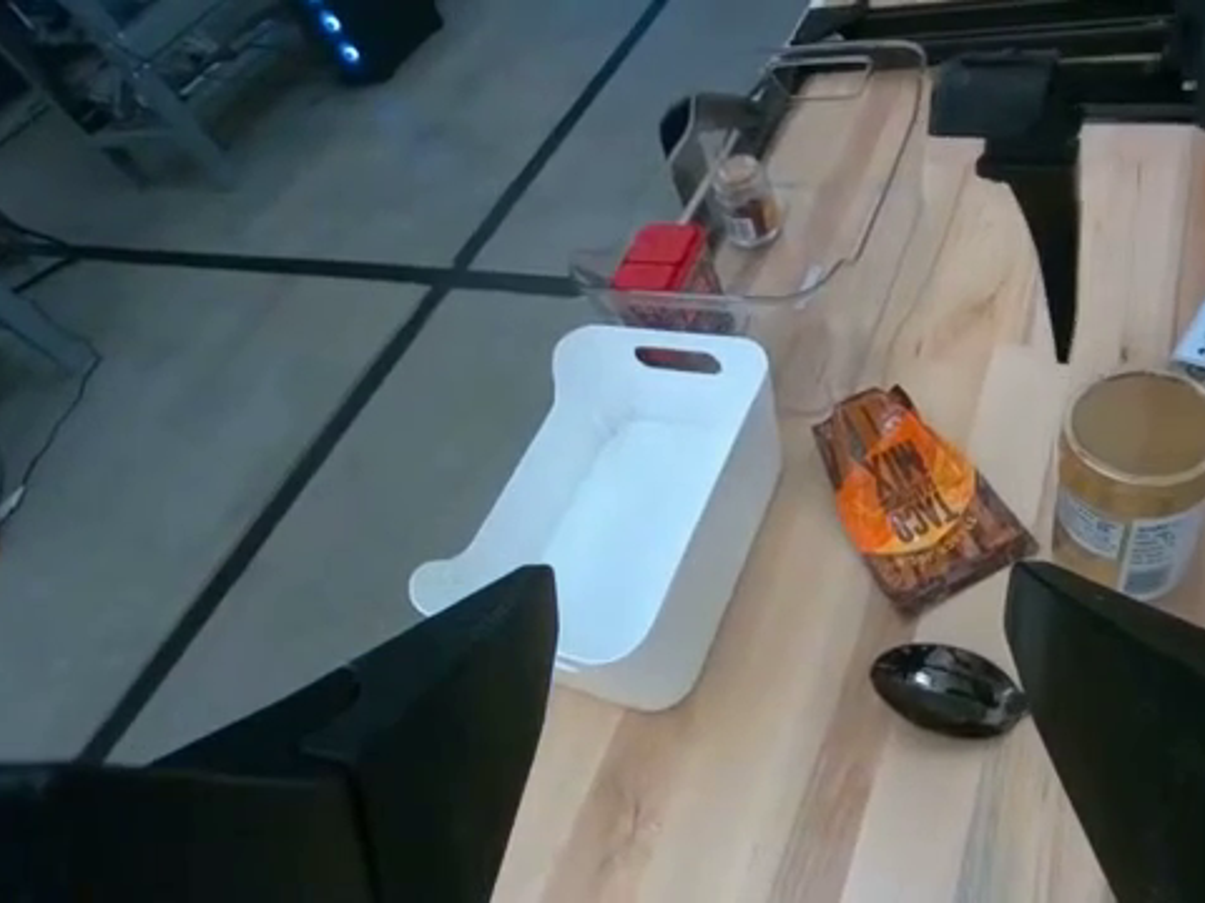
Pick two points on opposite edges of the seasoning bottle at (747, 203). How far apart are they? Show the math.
True span ≈ 6.7 cm
Edges: (731, 156), (762, 244)
Apparent span = √((762 − 731)² + (244 − 156)²) = 93 px
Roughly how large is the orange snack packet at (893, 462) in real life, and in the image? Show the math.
True span ≈ 11.8 cm
Edges: (852, 398), (969, 582)
Apparent span = √((969 − 852)² + (582 − 398)²) = 218 px
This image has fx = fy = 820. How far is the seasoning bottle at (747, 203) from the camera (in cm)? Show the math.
Depth = focal length × true span / apparent span = 820 × 6.7 / 93 = 59.1 cm
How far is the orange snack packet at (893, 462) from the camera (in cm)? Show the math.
Depth = focal length × true span / apparent span = 820 × 11.8 / 218 = 44.4 cm
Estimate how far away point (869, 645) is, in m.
0.41
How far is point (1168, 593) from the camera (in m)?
0.38
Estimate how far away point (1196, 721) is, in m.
0.07
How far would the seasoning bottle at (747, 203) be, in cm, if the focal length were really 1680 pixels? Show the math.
Depth = focal length × true span / apparent span = 1680 × 6.7 / 93 = 121.0 cm
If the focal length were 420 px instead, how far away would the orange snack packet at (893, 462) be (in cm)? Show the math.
Depth = focal length × true span / apparent span = 420 × 11.8 / 218 = 22.7 cm
